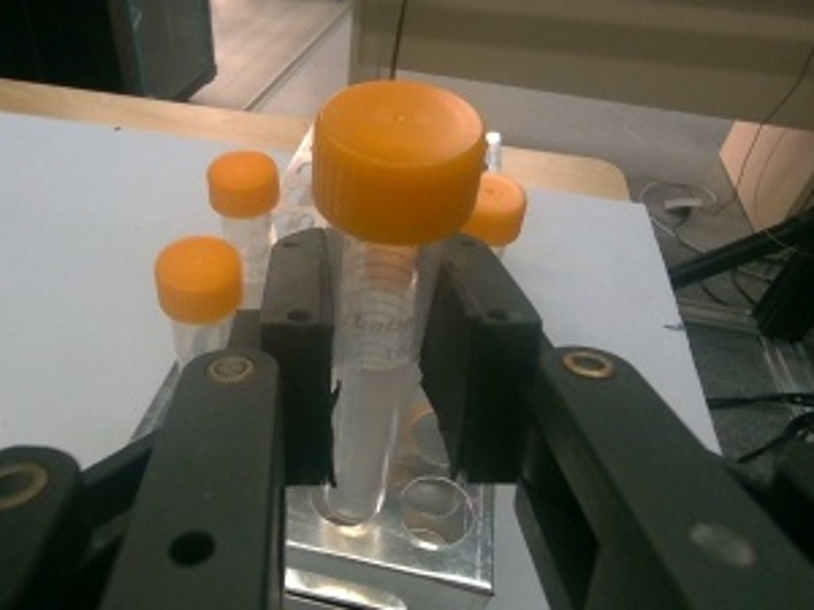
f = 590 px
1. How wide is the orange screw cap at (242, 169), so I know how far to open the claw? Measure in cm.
Somewhere near 2.0 cm.
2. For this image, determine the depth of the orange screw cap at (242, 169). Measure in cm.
The depth is 17.3 cm.
